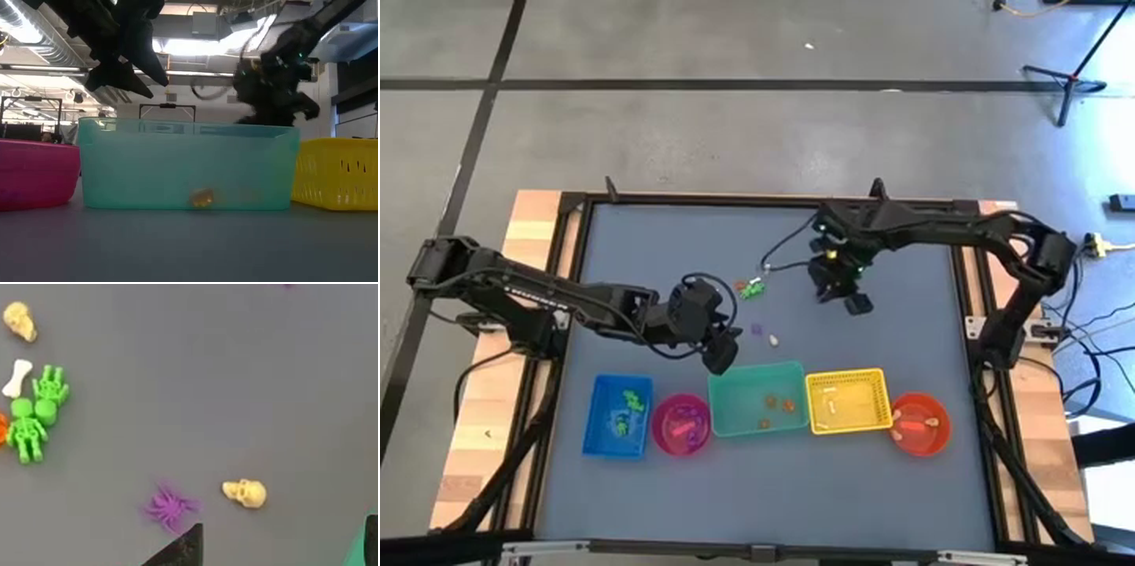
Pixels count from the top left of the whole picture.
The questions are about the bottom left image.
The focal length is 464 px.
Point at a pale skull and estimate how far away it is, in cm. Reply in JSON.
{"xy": [22, 324], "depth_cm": 26.7}
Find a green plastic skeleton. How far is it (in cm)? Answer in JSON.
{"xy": [46, 413], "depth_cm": 24.7}
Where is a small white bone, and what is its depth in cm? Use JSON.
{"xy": [16, 378], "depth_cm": 25.7}
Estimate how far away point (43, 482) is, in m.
0.241
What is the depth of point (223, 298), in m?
0.334
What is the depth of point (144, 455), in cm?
26.4
